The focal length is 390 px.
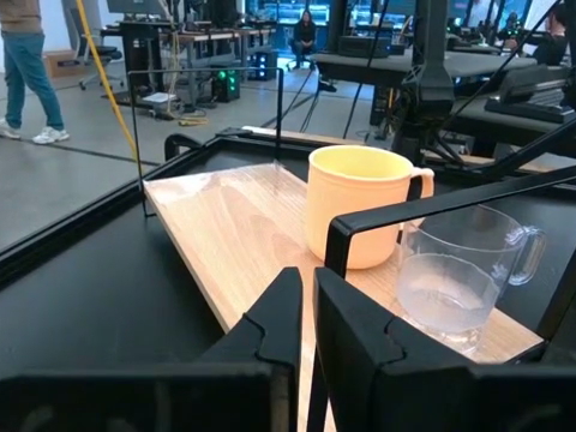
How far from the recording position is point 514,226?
265 mm

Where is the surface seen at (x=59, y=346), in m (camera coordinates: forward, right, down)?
(0.318, -0.194, 0.110)

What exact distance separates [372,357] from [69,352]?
0.332 m

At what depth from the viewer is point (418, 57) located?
0.641 metres

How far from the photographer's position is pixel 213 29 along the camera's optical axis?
5162 mm

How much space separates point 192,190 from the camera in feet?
1.579

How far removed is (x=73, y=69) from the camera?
6.100m

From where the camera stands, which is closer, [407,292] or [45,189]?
[407,292]

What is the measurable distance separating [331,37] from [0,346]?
1.175 metres

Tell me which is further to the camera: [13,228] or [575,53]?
[13,228]

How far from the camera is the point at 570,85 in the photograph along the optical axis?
0.387 metres

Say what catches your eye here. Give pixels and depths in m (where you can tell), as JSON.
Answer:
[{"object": "cup", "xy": [460, 274], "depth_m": 0.246}, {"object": "mug", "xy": [363, 205]}]

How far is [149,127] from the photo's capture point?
4.189m

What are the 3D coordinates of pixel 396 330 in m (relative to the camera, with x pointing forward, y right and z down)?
(0.069, 0.019, 0.020)

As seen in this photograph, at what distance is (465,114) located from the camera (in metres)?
0.914

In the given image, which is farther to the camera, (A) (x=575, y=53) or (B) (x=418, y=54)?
(B) (x=418, y=54)

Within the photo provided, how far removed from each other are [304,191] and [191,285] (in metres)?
0.187
